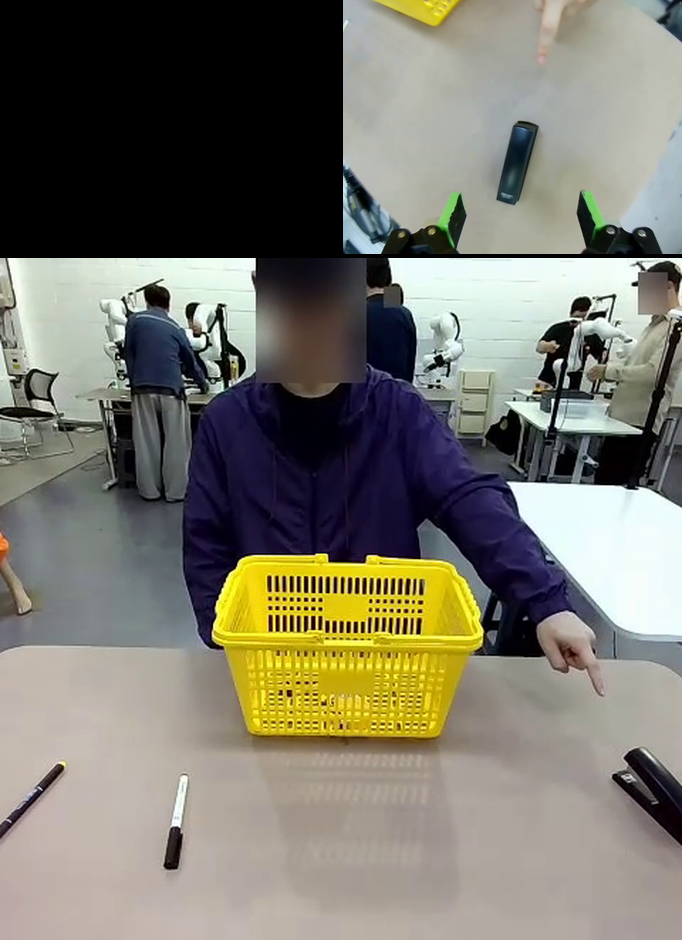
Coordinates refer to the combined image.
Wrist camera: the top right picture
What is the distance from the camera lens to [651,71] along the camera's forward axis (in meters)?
0.29

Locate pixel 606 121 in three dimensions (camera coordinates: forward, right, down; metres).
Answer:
(0.297, 0.143, -0.009)

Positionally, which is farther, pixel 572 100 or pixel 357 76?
pixel 357 76

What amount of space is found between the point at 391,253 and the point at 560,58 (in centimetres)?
32.2

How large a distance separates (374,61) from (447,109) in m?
0.23

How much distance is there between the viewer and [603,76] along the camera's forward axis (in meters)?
0.30

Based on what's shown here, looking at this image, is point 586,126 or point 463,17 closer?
point 586,126

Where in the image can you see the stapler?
(517, 162)

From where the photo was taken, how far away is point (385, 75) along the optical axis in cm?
36.4

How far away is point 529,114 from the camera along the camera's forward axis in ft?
1.03

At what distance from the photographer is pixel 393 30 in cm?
37.1

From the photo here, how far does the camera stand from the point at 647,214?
1079 mm

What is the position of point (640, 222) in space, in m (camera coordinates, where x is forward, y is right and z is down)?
(1.086, 0.829, 0.617)

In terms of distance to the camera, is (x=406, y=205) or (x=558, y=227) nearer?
(x=558, y=227)

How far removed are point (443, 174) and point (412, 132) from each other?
95 mm

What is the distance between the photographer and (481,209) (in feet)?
1.04

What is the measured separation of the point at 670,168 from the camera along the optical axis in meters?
1.07

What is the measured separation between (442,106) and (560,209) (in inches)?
9.97
